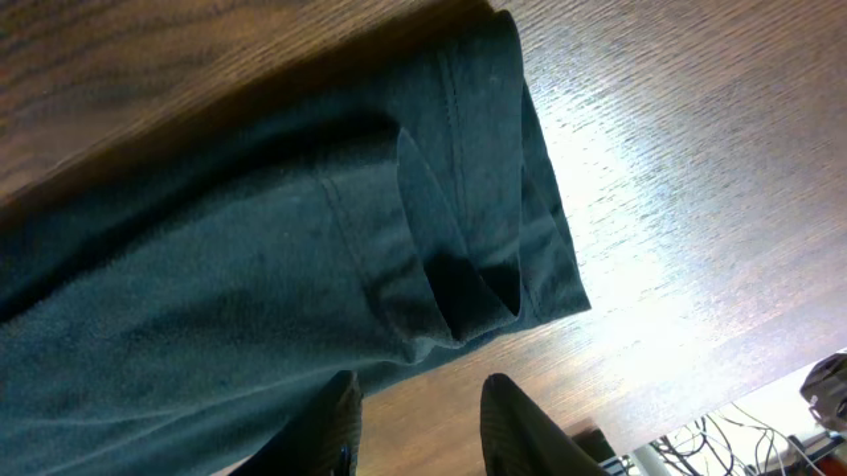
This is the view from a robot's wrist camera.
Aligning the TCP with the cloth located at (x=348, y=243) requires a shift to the left.
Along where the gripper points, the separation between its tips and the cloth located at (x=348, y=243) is 2.7 inches.
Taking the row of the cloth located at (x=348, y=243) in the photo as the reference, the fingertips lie below it.
